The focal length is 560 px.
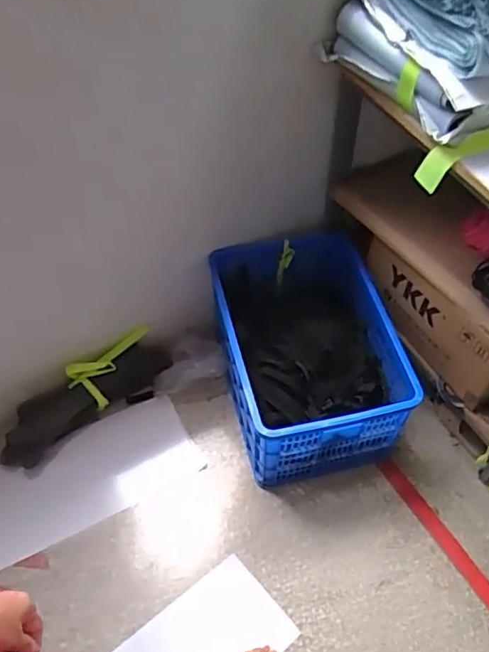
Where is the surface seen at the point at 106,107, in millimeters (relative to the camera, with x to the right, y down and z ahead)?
(-276, -442, 1317)

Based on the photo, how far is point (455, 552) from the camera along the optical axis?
1301mm

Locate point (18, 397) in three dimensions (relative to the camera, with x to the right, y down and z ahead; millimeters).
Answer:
(-562, 206, 1508)

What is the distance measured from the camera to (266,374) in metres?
1.39

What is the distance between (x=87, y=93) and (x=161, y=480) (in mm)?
881

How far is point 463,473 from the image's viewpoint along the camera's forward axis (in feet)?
4.66

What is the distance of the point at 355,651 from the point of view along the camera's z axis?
114.9 centimetres

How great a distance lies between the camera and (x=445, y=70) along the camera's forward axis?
1101mm

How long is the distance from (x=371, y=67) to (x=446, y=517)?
107.2cm

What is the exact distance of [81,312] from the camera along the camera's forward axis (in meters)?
1.62

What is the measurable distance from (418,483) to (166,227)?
0.96 meters

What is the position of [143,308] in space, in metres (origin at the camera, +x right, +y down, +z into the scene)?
(-0.270, -0.027, 1.661)

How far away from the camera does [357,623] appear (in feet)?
3.90

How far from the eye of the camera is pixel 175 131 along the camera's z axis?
139.2 cm

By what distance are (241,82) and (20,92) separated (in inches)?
16.71

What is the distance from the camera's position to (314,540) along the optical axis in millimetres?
1300

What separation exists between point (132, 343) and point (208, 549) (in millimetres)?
577

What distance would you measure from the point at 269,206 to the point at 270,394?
0.56m
